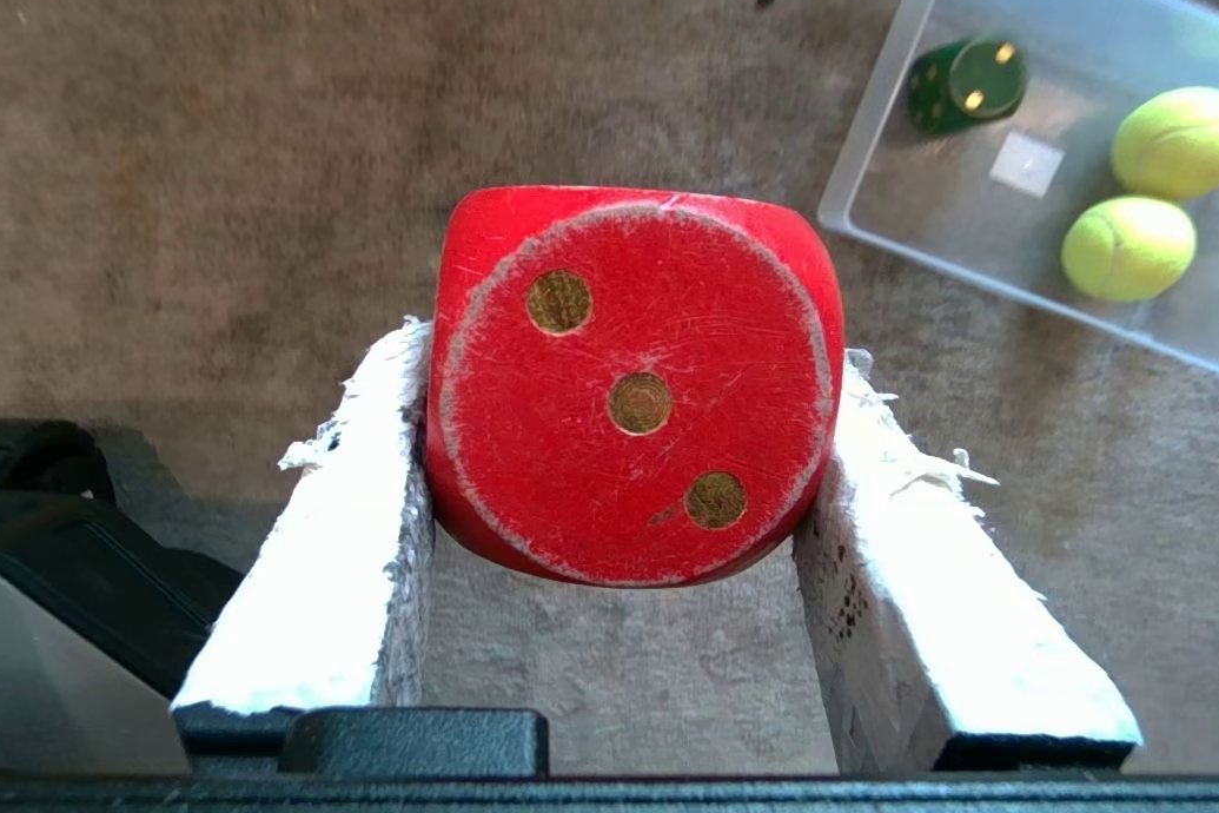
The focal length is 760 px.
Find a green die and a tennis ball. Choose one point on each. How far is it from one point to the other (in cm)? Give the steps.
Green die: pixel (966, 80), depth ≈ 43.5 cm
Tennis ball: pixel (1180, 149), depth ≈ 44.7 cm
Gap in the image plane ≈ 14.1 cm
Depth gap = 44.7 - 43.5 = 1.2 cm
Distance = sqrt(gap in the image plane^2 + depth gap^2) = sqrt(14.1^2 + 1.2^2) = 14.2 cm
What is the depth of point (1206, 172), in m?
0.448
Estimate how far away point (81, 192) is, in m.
0.503
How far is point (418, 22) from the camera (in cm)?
48.3
